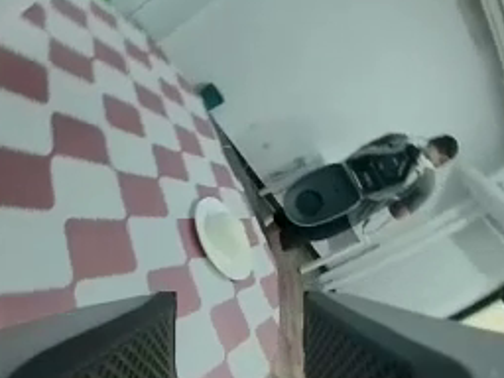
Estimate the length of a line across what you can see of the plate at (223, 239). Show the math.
Physical span ≈ 15.4 cm
Edges: (208, 199), (239, 281)
Span in the image = √((239 - 208)² + (281 - 199)²) = 88 px
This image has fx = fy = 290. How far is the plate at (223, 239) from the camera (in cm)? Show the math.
Depth = focal length · physical span / span in the image = 290 · 15.4 / 88 = 50.8 cm
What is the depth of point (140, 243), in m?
0.348
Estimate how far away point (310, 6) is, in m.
2.383
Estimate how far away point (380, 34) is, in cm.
247.7
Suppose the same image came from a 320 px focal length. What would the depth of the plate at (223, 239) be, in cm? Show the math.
Depth = focal length · physical span / span in the image = 320 · 15.4 / 88 = 56.0 cm
